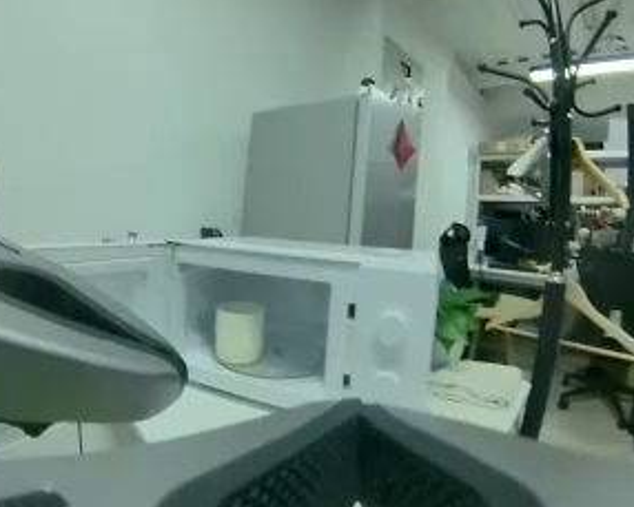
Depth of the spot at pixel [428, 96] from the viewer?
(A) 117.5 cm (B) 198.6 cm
(B)
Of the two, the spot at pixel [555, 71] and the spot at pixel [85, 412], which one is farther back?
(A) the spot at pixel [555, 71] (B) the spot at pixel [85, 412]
(A)
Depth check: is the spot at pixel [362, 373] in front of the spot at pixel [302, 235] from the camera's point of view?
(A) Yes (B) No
(A)
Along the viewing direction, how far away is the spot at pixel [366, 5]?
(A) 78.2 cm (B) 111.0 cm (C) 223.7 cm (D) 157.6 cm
(D)
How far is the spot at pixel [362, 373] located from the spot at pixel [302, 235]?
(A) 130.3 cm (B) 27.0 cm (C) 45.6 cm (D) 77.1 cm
(D)
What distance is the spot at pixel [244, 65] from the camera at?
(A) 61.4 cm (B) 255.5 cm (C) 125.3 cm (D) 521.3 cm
(C)
